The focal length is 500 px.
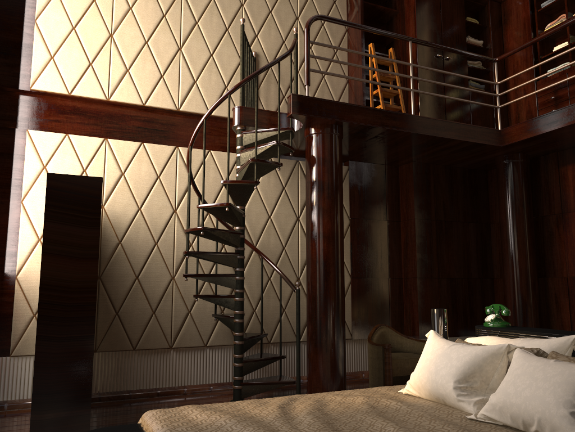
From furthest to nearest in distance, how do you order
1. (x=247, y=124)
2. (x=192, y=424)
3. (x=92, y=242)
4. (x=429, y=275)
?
(x=429, y=275) > (x=247, y=124) > (x=92, y=242) > (x=192, y=424)

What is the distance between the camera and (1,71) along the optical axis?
157 inches

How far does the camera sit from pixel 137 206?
428 centimetres

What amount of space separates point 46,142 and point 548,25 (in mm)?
5166

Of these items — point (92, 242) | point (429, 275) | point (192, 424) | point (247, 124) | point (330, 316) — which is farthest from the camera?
point (429, 275)

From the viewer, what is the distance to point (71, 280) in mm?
2870

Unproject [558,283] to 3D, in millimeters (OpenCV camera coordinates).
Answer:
(2612, 652, 4801)

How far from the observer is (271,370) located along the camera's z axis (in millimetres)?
4597

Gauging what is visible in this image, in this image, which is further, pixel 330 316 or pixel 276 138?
pixel 276 138

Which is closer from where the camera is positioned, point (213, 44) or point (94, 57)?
point (94, 57)

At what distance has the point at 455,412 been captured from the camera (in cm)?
202

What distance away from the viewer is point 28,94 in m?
4.12

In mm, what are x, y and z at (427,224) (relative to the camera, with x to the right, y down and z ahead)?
(1471, 91, 5230)

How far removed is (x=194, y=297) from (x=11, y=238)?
1.51 m

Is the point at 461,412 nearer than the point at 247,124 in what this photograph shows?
Yes

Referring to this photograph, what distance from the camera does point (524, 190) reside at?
4910mm

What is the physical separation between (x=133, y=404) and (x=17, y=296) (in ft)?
3.96

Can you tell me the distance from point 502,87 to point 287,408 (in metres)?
4.86

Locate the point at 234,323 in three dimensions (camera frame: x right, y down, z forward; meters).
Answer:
(-0.42, 0.85, 3.92)

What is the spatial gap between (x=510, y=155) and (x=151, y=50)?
359 centimetres

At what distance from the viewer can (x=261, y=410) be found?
2063 mm

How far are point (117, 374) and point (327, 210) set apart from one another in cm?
216

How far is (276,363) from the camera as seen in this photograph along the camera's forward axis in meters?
4.63
